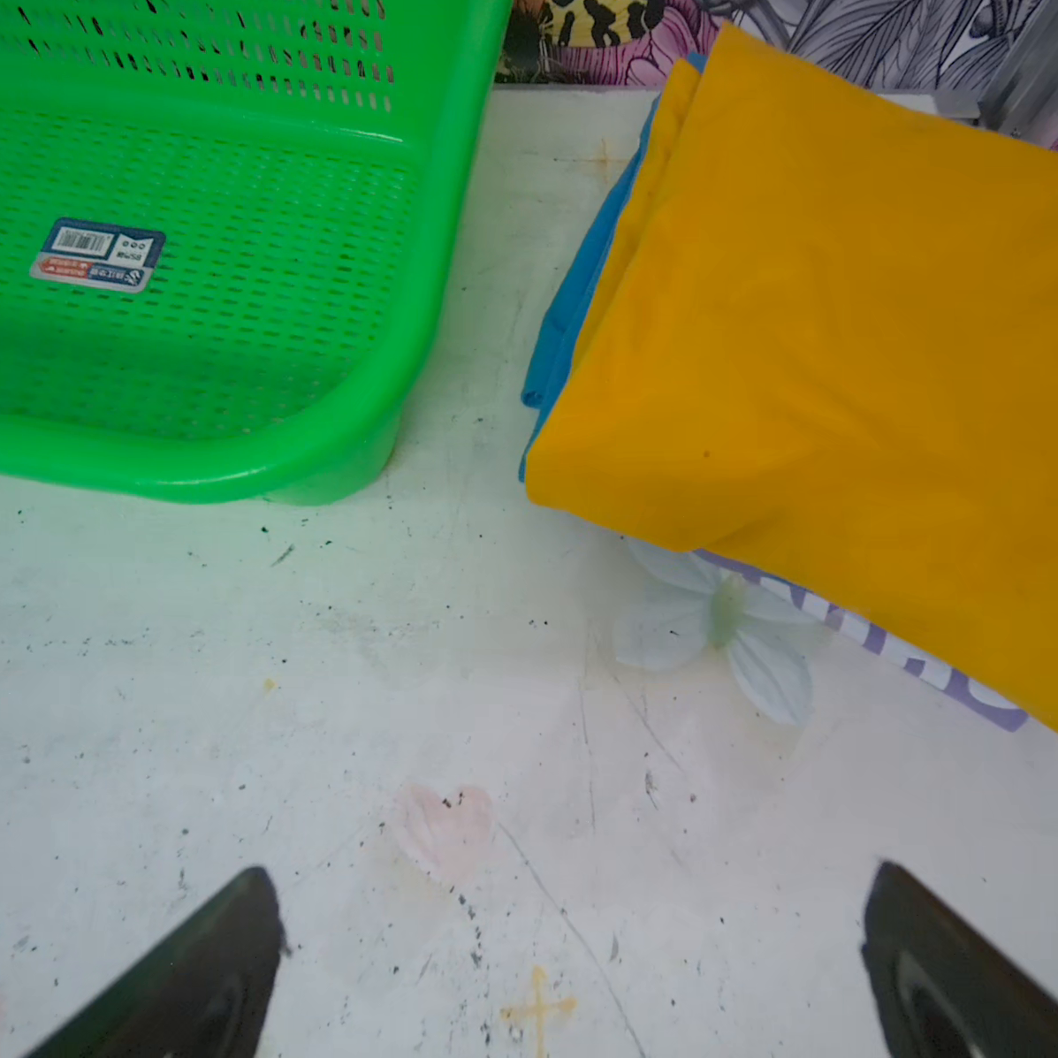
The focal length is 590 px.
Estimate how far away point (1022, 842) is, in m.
0.230
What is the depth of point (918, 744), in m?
0.239
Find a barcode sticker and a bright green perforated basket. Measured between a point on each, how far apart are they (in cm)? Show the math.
Barcode sticker: at (95, 256), depth ≈ 28.0 cm
Bright green perforated basket: at (266, 127), depth ≈ 30.8 cm
Difference across the image ≈ 10.1 cm
Depth difference = 30.8 − 28.0 = 2.8 cm
Straight-line distance = √(difference across the image² + depth difference²) = √(10.1² + 2.8²) = 10.5 cm
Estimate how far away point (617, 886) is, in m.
0.219
